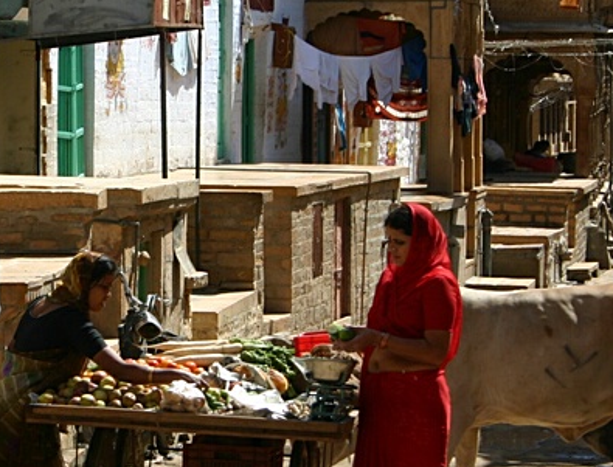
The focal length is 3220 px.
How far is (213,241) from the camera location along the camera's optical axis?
3021 cm

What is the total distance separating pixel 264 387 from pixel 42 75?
17048 mm

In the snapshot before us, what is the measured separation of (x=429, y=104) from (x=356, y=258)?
37.4ft

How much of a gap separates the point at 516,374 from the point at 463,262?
94.0 ft

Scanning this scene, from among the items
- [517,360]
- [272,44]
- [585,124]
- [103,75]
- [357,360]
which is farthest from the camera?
[585,124]

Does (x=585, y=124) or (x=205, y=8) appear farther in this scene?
(x=585, y=124)

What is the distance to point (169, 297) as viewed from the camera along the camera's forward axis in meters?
24.9

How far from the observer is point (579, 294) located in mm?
17934

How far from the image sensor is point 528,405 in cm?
1763

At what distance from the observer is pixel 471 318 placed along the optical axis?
17738 millimetres

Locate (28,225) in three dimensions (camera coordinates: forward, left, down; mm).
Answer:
(20867, 1805, -50)

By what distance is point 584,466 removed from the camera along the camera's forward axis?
23234mm

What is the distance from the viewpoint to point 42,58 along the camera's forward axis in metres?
30.3

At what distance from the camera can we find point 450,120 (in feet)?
153

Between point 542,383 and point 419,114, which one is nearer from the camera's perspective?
point 542,383

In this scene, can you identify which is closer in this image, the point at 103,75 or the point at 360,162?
the point at 103,75

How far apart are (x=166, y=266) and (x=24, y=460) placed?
11.5m

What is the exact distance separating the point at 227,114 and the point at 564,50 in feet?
94.5

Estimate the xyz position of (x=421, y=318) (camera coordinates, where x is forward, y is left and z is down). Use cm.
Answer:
(1305, -46, 35)

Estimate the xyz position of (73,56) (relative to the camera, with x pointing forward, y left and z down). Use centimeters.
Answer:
(3230, 234, -178)

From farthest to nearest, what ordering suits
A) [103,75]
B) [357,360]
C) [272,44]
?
[272,44], [103,75], [357,360]

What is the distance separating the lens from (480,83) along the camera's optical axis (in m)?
48.6

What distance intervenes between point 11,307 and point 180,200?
6876 mm
